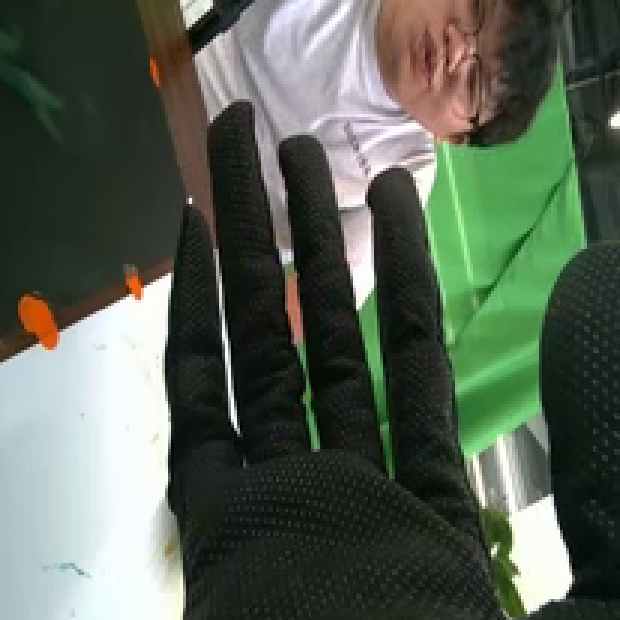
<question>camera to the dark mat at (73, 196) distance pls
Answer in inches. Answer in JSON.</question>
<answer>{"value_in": 9.3}</answer>
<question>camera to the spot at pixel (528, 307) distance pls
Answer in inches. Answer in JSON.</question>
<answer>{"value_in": 57.7}</answer>
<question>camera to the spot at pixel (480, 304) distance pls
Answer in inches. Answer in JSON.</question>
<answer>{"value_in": 57.7}</answer>
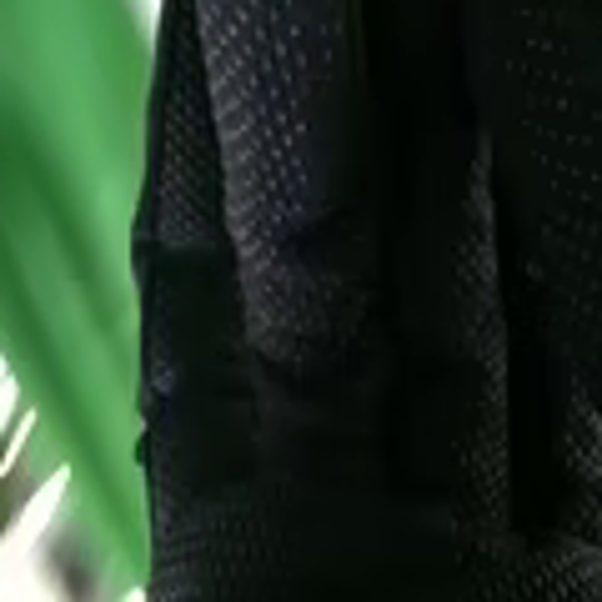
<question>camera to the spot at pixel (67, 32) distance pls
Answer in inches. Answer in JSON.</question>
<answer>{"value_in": 54.9}</answer>
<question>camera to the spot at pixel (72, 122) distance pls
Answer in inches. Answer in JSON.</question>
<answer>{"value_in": 56.3}</answer>
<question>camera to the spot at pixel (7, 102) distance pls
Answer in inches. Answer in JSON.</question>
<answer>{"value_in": 55.4}</answer>
